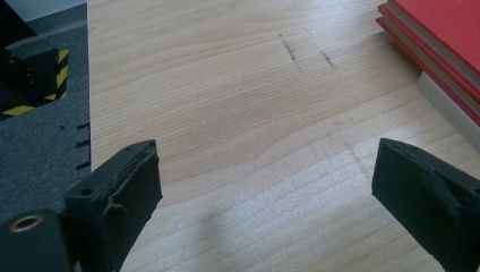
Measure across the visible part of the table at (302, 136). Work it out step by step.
Real span ~ 22.1 cm
Edge pixels: (92, 136), (461, 136)
Span in pixels = 461 - 92 = 369 px
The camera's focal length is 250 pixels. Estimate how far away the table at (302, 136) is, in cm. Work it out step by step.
Depth = focal length * real span / span in pixels = 250 * 22.1 / 369 = 15.0 cm
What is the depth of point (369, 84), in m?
0.15
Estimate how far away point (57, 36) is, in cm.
127.1
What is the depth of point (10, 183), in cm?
89.6
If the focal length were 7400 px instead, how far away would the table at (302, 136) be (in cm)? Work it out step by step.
Depth = focal length * real span / span in pixels = 7400 * 22.1 / 369 = 443.2 cm
